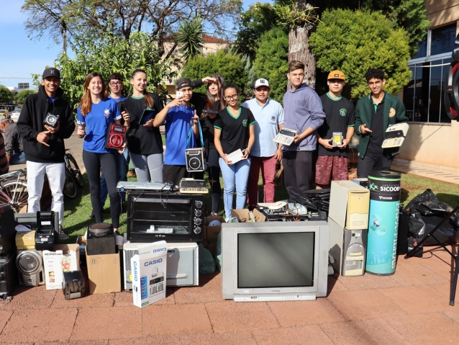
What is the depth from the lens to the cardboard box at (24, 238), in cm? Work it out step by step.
Edges: (15, 240), (34, 240)
Actual size across the line of sight ≈ 19.5 cm
Apparent size = 34 - 15 = 19 px
Focal length ≈ 410 px
Depth = focal length × actual size / apparent size = 410 × 19.5 / 19 = 420.8 cm
